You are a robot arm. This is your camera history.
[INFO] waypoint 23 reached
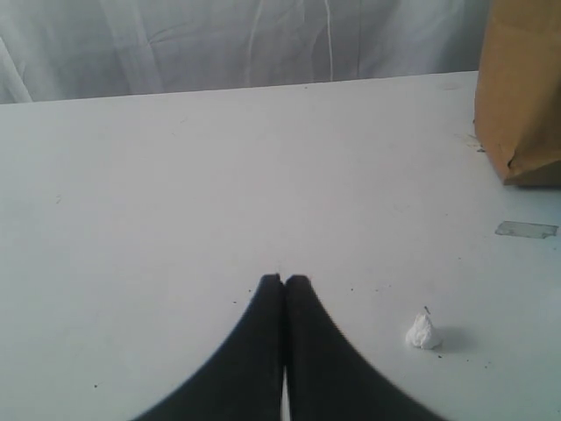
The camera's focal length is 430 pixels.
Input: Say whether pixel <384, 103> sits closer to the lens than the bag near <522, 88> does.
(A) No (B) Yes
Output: (A) No
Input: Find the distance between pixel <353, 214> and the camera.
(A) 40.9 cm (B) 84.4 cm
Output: (A) 40.9 cm
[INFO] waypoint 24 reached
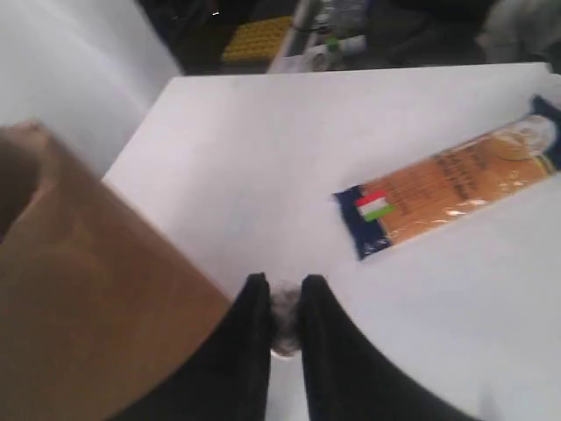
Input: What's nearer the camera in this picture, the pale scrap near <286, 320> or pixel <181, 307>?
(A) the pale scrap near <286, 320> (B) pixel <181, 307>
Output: (A) the pale scrap near <286, 320>
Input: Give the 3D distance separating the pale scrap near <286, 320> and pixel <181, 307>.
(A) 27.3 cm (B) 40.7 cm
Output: (A) 27.3 cm
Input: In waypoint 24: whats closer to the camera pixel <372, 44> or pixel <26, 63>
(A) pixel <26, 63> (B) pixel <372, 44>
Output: (A) pixel <26, 63>
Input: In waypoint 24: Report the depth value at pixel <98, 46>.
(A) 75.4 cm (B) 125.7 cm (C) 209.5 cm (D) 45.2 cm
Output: (A) 75.4 cm
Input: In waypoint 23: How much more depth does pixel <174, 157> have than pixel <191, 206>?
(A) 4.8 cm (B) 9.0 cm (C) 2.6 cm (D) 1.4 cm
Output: (B) 9.0 cm
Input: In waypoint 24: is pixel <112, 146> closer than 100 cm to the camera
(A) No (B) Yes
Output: (B) Yes
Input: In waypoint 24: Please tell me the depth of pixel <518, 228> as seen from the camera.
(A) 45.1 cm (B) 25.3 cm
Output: (A) 45.1 cm
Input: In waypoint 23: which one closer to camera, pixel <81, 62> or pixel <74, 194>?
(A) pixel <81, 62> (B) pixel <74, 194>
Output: (B) pixel <74, 194>
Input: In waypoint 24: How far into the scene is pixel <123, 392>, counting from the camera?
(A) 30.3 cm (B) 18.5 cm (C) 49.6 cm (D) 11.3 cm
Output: (A) 30.3 cm
